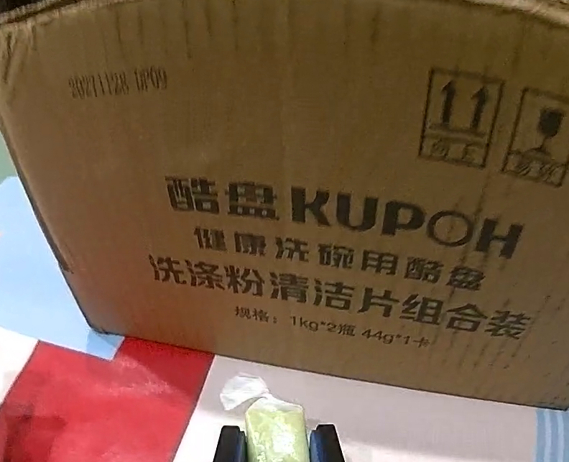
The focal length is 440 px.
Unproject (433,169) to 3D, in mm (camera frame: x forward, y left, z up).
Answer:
(105, -37, 16)

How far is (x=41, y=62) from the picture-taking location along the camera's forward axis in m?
0.109

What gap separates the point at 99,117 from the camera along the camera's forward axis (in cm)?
11.8

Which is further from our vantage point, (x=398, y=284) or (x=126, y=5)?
(x=398, y=284)

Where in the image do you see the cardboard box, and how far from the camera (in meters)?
(342, 197), 0.118 meters

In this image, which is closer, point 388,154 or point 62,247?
point 388,154

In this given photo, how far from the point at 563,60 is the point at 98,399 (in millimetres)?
204

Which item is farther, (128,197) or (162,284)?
(162,284)

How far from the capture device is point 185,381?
0.179 meters

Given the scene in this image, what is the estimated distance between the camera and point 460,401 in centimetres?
16.5

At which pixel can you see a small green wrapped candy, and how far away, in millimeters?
(274,447), 107 millimeters

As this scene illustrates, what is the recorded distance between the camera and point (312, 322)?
155 millimetres

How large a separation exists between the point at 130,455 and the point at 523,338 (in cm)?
15.5

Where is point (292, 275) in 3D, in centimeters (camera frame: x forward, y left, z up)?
(14.2, -0.3, -1.4)

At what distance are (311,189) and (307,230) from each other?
1.4 centimetres

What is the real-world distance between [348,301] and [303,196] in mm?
42

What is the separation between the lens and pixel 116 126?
11.9cm

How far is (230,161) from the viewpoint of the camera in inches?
4.69

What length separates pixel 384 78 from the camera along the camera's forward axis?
3.72 inches
